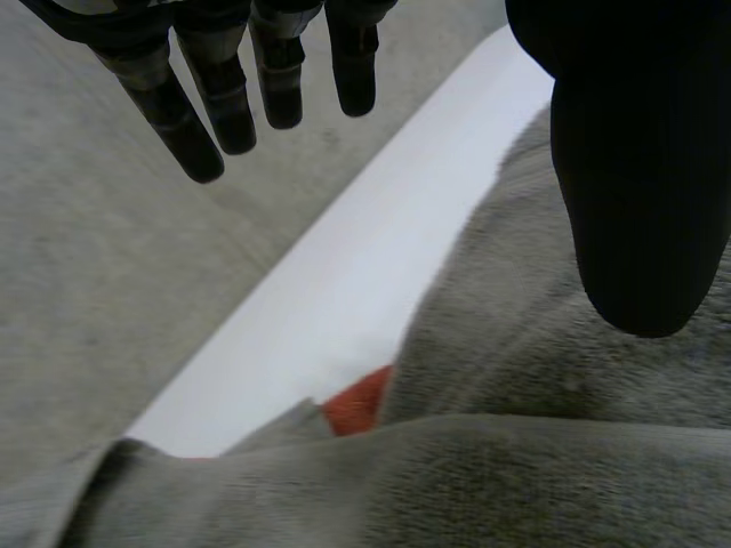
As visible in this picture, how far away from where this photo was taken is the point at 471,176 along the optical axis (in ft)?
1.534

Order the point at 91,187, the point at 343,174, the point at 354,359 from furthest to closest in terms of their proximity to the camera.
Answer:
the point at 343,174 → the point at 91,187 → the point at 354,359

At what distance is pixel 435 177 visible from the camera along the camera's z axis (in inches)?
20.35

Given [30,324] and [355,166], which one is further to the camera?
[355,166]

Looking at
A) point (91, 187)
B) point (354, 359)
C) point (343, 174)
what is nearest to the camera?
point (354, 359)

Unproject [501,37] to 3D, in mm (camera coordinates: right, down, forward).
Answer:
(245, -436, 804)

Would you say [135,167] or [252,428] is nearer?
[252,428]

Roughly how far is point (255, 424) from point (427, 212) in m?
0.262

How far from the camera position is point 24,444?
465 mm

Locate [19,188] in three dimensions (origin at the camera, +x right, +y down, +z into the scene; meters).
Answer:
(-0.356, -0.092, 0.457)

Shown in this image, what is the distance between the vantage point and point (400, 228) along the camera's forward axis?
0.476 meters

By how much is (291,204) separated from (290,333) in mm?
249

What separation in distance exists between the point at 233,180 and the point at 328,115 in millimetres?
184

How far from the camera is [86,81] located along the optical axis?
19.18 inches

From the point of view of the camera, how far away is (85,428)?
49.7 centimetres

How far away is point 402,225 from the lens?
0.477 meters

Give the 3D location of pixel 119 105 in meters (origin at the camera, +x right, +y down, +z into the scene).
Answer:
(-0.281, -0.196, 0.506)

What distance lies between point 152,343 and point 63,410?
0.112m

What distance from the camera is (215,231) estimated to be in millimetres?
578

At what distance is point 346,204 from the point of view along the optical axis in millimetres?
635

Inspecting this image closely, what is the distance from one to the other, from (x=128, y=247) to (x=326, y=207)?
274 millimetres

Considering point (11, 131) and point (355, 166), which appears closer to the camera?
point (11, 131)

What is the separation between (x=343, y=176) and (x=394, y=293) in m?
0.349
